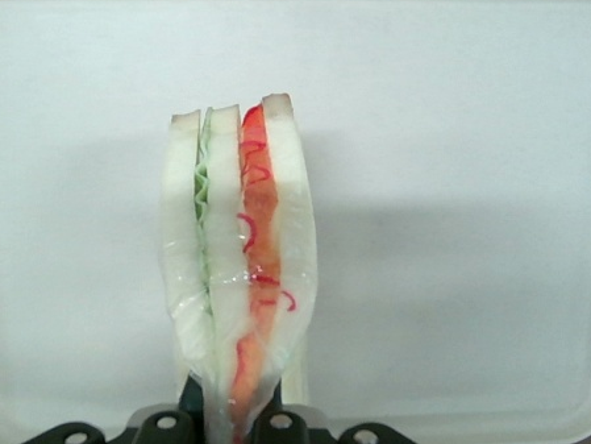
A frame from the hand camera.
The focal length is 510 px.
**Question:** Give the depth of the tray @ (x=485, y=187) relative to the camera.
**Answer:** About 28.5cm.

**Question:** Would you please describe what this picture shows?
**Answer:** A dark gripper is holding a plastic-wrapped sandwich with white bread and green and orange-red fillings above a plain, pale surface.

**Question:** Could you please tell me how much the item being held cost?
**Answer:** Sorry, the photo can't show that.

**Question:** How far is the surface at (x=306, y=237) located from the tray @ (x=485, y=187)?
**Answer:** About 15.7cm.

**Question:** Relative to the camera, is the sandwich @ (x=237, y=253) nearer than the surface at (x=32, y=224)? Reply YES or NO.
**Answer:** YES.

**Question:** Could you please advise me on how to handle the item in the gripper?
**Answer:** Please hold it gently, as squeezing too hard could crush its soft layers.

